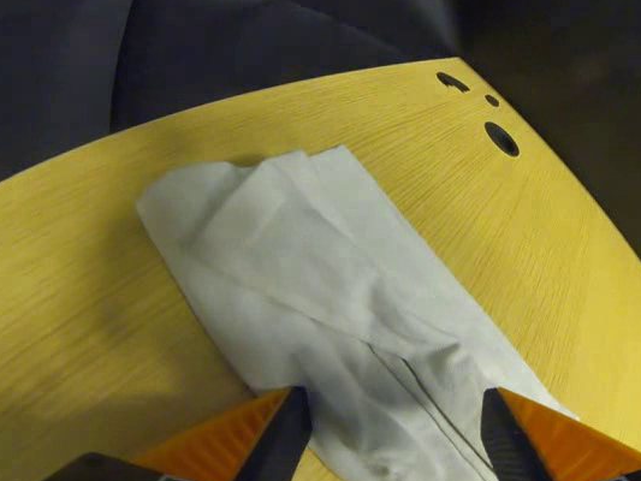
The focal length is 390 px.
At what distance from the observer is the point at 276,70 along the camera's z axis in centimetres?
43.4

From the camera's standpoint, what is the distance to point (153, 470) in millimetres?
73

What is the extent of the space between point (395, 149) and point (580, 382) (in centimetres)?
25.3

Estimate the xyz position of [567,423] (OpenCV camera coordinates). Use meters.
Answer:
(0.070, 0.064, 0.086)

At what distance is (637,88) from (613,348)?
0.313 meters

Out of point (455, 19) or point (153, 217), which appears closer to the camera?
point (153, 217)

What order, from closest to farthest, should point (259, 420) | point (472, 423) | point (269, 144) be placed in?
point (259, 420) < point (472, 423) < point (269, 144)

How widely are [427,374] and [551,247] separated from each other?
0.749 feet

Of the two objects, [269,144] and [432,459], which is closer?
[432,459]

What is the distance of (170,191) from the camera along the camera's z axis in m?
0.161

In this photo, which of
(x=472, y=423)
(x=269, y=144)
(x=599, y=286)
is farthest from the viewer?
(x=599, y=286)

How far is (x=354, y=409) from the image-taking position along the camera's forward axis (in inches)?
5.65

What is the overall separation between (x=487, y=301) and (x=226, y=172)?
0.602ft

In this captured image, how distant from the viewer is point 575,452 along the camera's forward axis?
2.73 inches

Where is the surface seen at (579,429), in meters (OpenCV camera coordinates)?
(0.071, 0.064, 0.080)

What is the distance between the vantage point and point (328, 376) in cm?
14.8

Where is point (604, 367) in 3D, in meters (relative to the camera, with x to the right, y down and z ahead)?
(0.240, 0.130, 0.251)

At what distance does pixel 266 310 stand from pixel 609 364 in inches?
12.15

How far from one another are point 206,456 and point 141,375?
0.052 m

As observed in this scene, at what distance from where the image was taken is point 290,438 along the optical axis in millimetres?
111

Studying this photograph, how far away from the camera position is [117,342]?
12.4 cm

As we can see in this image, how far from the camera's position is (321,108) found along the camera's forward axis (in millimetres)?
262

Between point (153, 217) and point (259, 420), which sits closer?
point (259, 420)
